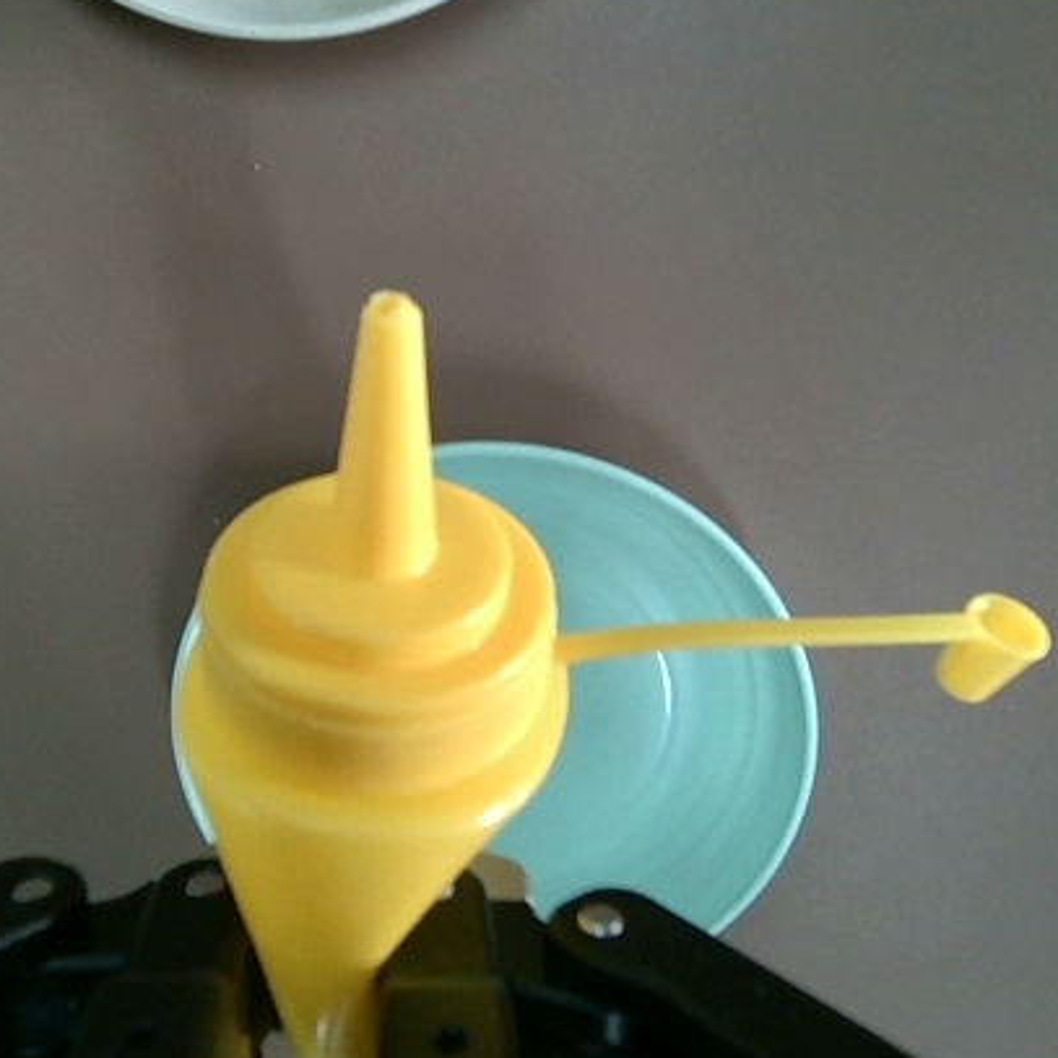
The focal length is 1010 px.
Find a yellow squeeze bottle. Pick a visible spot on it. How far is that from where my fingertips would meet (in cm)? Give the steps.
Where the fingertips would meet: at (382, 812), depth ≈ 16.4 cm
Yellow squeeze bottle: at (375, 687), depth ≈ 9.3 cm
Forward = object depth - fingertip depth = 9.3 - 16.4 = -7.1 cm
Right of the fingertips ≈ 0.4 cm
Down from the fingertips ≈ -3.8 cm
Distance = √(forward² + right² + down²) = √((-7.1)² + 0.4² + (-3.8)²) = 8.1 cm
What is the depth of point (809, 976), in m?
0.36
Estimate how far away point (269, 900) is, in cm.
10.0
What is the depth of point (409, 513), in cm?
9.9
